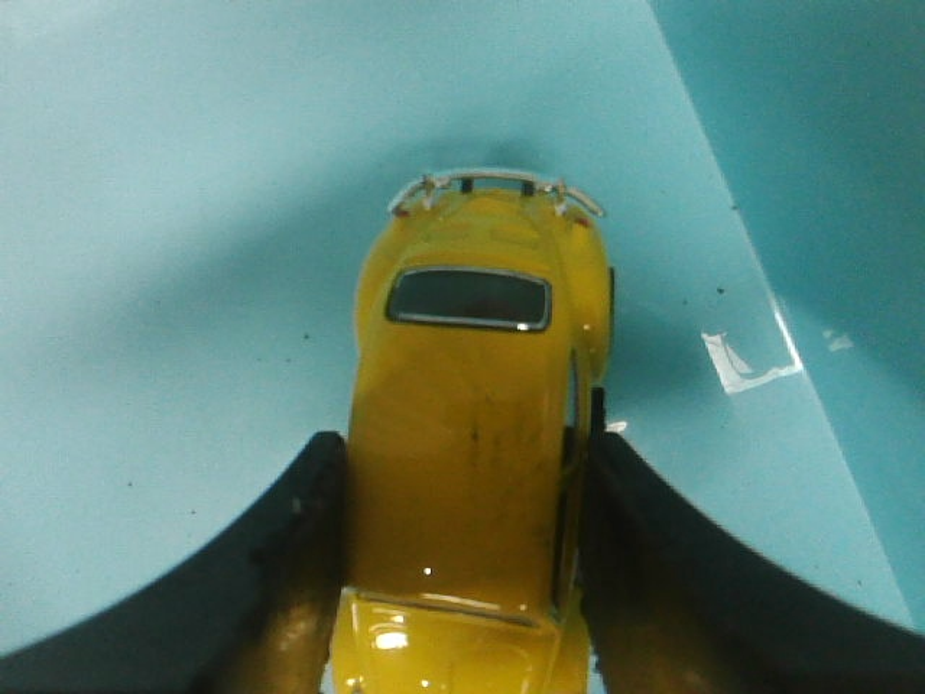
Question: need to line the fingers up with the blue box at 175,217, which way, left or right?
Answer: Left

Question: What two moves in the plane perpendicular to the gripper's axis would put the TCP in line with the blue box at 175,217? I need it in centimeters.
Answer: 6.6 cm left and 3.5 cm up

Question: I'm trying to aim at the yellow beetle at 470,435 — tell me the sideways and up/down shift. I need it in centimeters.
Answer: 0.1 cm right and 2.1 cm up

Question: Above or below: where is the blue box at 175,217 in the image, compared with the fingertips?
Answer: Above

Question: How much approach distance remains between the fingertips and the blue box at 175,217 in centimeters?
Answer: 7.0 cm

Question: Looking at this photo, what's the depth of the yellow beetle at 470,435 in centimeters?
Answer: 10.1 cm

